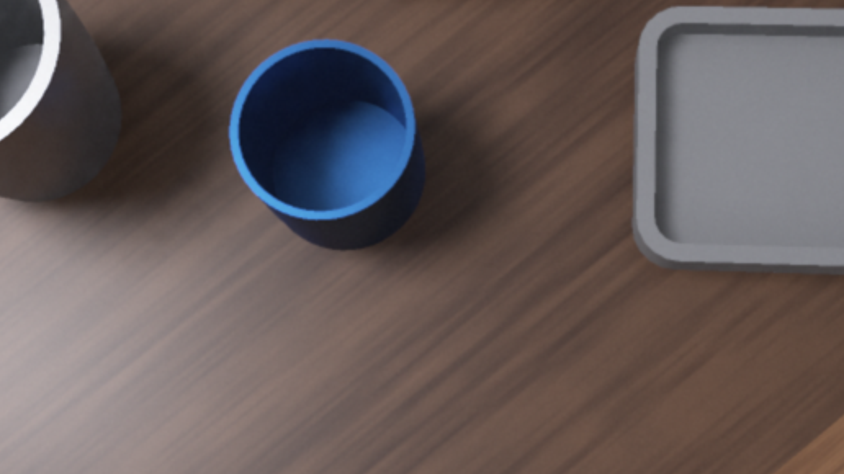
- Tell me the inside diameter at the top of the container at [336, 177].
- 57 mm.
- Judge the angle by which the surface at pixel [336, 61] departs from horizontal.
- 90°.
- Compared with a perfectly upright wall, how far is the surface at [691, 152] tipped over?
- 90°.
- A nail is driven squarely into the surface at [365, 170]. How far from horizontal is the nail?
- 90°.
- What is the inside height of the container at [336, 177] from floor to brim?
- 62 mm.
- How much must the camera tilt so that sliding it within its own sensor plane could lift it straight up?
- 79°.
